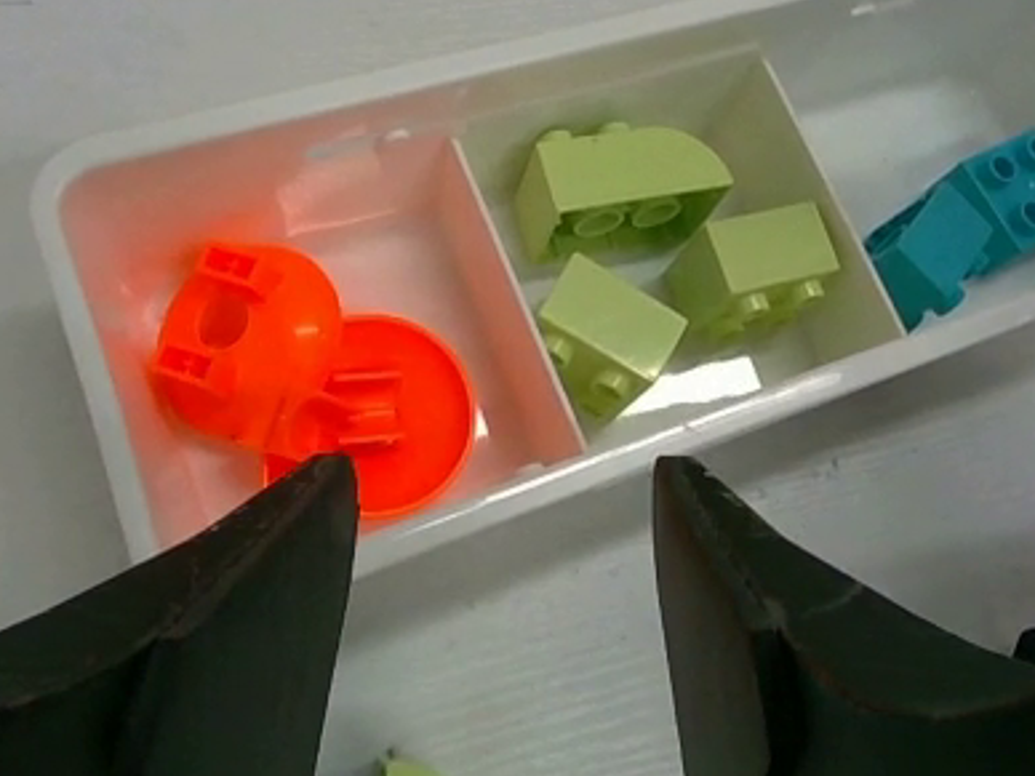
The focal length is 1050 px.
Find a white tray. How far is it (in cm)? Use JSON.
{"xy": [838, 89], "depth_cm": 30.9}
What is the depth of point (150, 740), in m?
0.073
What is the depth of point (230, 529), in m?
0.111
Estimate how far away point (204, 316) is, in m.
0.230
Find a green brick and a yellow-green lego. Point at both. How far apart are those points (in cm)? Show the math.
Green brick: at (609, 334), depth ≈ 23.9 cm
Yellow-green lego: at (625, 188), depth ≈ 25.3 cm
Gap in the image plane ≈ 3.6 cm
Depth gap = 25.3 - 23.9 = 1.4 cm
Distance = sqrt(gap in the image plane^2 + depth gap^2) = sqrt(3.6^2 + 1.4^2) = 3.9 cm
